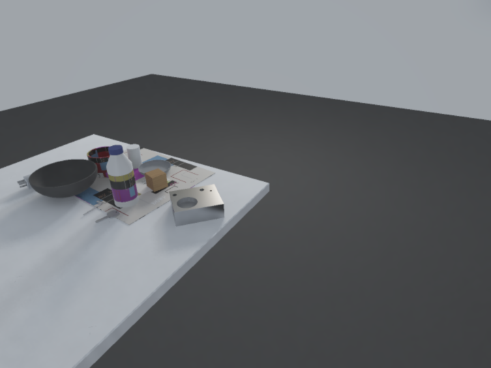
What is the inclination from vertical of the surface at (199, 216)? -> ~0 deg
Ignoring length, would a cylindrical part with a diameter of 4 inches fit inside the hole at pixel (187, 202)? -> no
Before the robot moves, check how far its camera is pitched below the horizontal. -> ~30 deg
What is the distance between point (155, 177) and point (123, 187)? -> ~4 inches
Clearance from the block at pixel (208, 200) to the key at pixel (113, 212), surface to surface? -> ~5 inches
